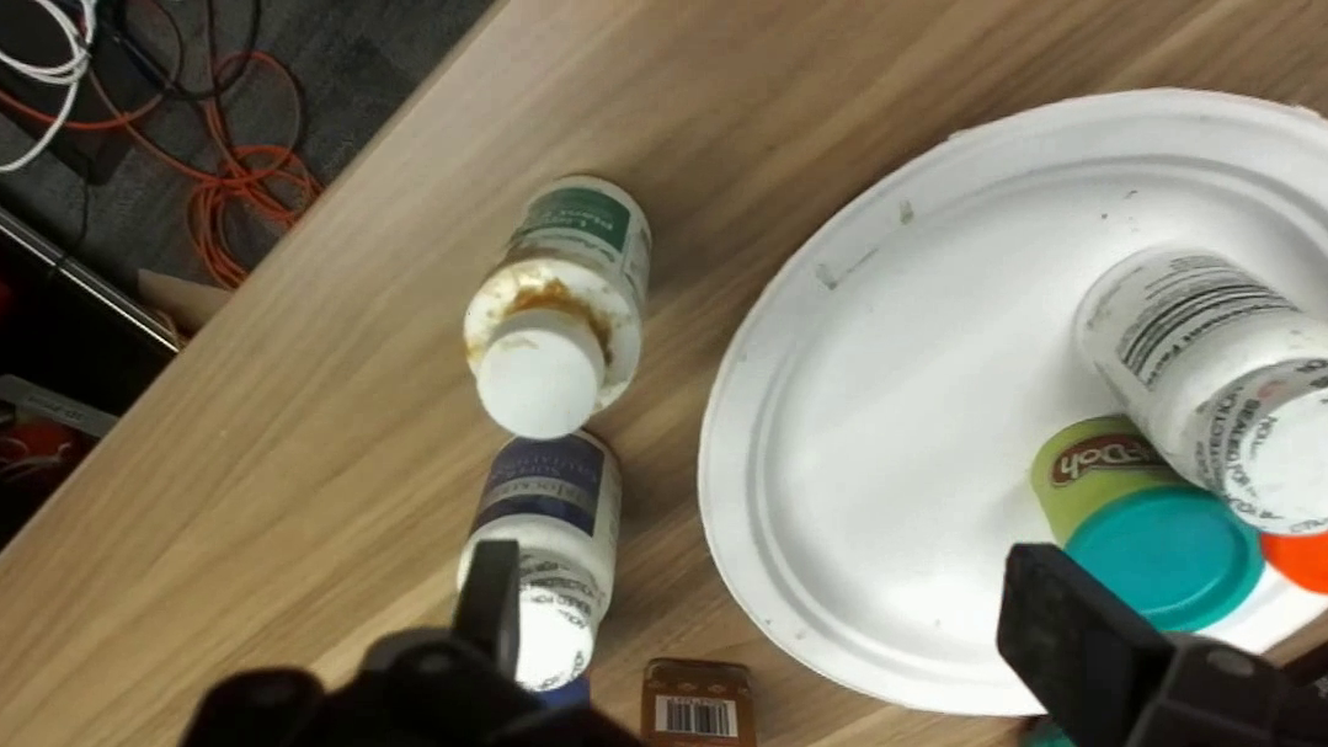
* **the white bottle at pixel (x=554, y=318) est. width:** 0.038 metres
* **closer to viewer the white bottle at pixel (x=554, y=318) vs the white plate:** the white bottle
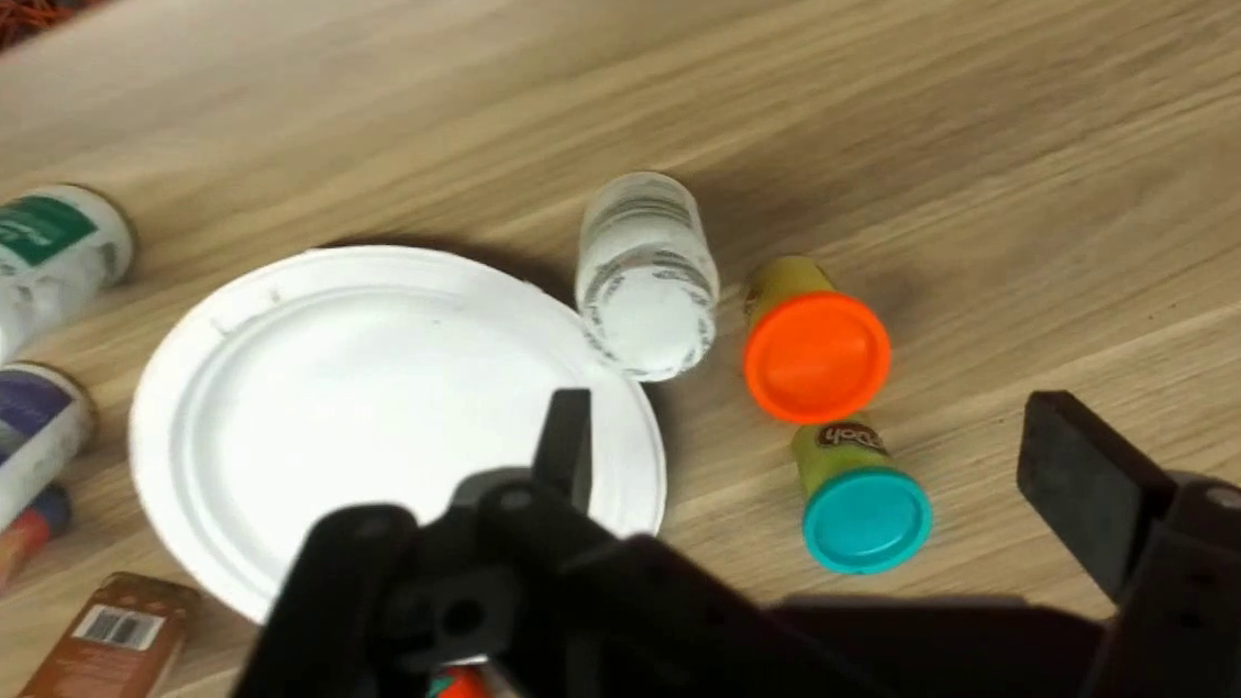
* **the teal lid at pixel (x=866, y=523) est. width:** 0.052 metres
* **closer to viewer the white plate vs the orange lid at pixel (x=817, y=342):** the orange lid
